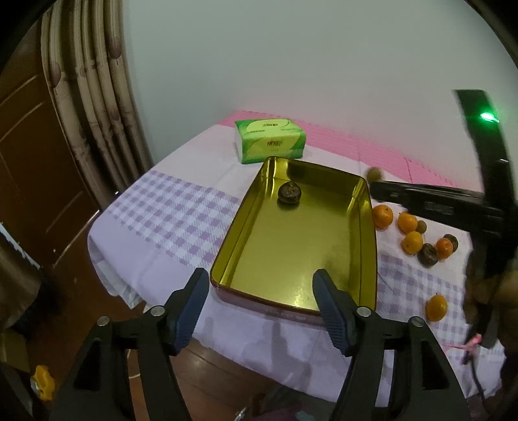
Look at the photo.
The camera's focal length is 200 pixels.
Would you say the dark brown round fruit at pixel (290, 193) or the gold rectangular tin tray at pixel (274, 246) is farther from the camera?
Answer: the dark brown round fruit
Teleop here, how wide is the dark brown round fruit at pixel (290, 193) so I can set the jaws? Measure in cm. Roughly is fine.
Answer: roughly 4 cm
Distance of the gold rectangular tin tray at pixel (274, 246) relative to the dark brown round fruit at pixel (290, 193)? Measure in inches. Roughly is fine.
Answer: roughly 4 in
